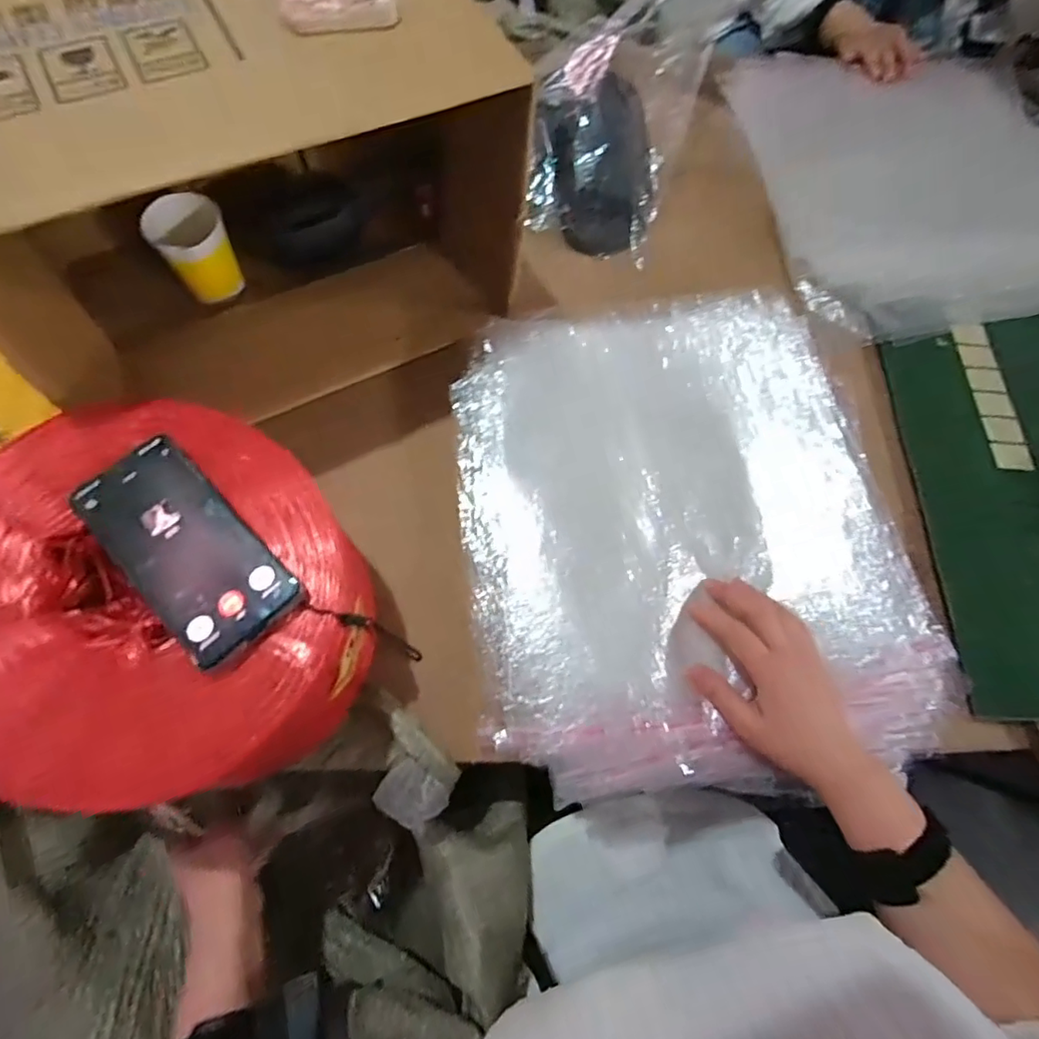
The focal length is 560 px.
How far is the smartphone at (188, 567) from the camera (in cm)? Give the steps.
Opposite edges: (115, 461), (261, 637)
Physical size parallel to the image plane: about 15.0 cm
Size in the image = sqrt((261 - 115)^2 + (637 - 461)^2) = 229 px
Depth = focal length * physical size / size in the image = 560 * 15.0 / 229 = 36.7 cm
